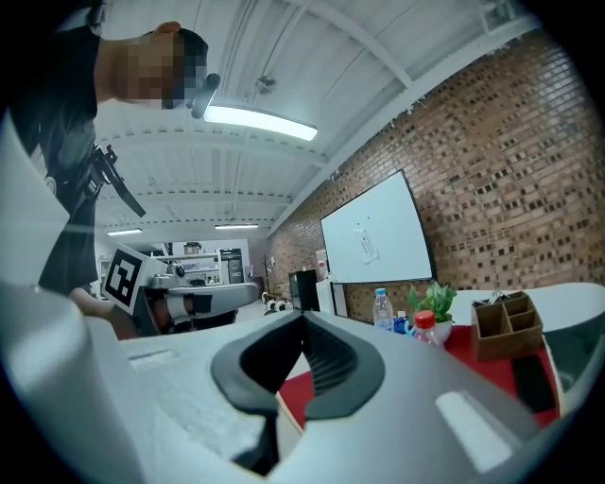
Prompt: How far back from the lens is pixel x=275, y=128? (Unit: cm)
Response: 129 centimetres

Prompt: Tell me how far into the scene pixel x=204, y=228 sits, measured from the camera. (Unit: cm)
Response: 418 centimetres

Prompt: what depth is pixel x=406, y=181 at
(Unit: cm)
Response: 98 centimetres

